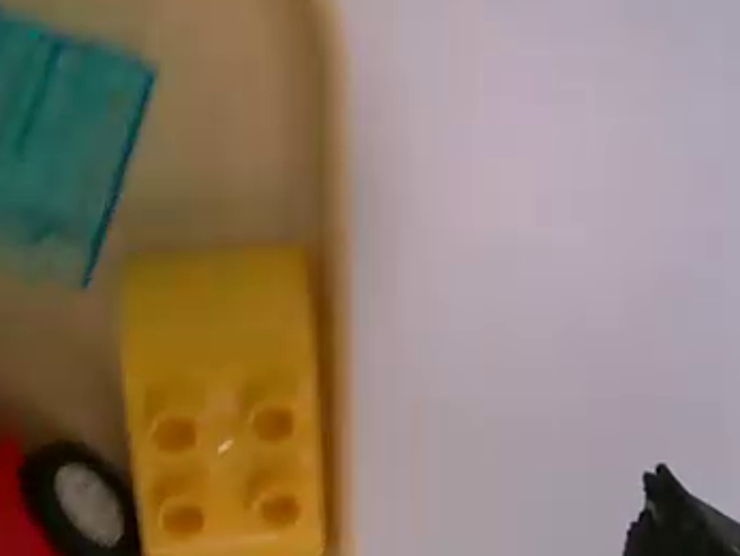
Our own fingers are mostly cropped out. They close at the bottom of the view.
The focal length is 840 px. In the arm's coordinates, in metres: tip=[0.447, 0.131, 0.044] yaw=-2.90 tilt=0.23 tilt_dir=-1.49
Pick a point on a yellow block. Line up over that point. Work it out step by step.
Yellow block: pixel (225, 407)
Going straight down, the gripper lands at: (255, 378)
Gap right in the picture ≈ -0.004 m
Gap up in the picture ≈ -0.005 m
Picture right, in the arm's axes = (cos(yaw), sin(yaw)) = (cos(-2.90), sin(-2.90)) = (-0.971, -0.239)
Picture up, in the arm's axes = (-sin(yaw), cos(yaw)) = (0.239, -0.971)
Move = gap right × picture right + gap up × picture up = -0.004 × (-0.971, -0.239) + (-0.005) × (0.239, -0.971) = (0.003, 0.006) m
Goal = tip + move = (0.447, 0.131) + (0.003, 0.006) = (0.450, 0.137) m
Distance to move = √(0.003² + 0.006²) = 0.007 m
Lined up before moving (within 0.02 m)? 0.007 < 0.02, so yes
